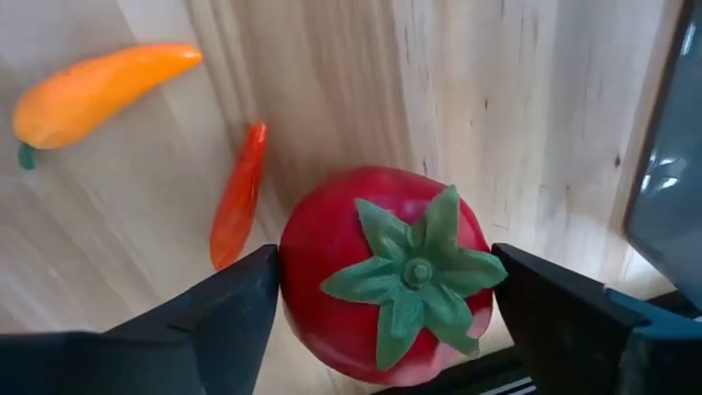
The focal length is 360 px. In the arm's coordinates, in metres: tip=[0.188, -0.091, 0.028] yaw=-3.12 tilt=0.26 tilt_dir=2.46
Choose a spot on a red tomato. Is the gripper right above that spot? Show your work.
Red tomato: pixel (383, 273)
Where the gripper would land: (391, 259)
Gap right in the picture ≈ -0.009 m
Gap up in the picture ≈ 0.013 m (measured parallel to the ground, though from here the point appears below the landing spot)
Picture right, in the arm's axes = (cos(yaw), sin(yaw)) = (cos(-3.12), sin(-3.12)) = (-1.000, -0.022)
Picture up, in the arm's axes = (-sin(yaw), cos(yaw)) = (0.022, -1.000)
Move = gap right · picture right + gap up · picture up = -0.009 · (-1.000, -0.022) + 0.013 · (0.022, -1.000) = (0.009, -0.013) m
Goal = tip + move = (0.188, -0.091) + (0.009, -0.013) = (0.197, -0.104) m
Distance to move = √(0.009² + (-0.013)²) = 0.016 m
Lined up (within 0.02 m)? 0.016 < 0.02, so yes
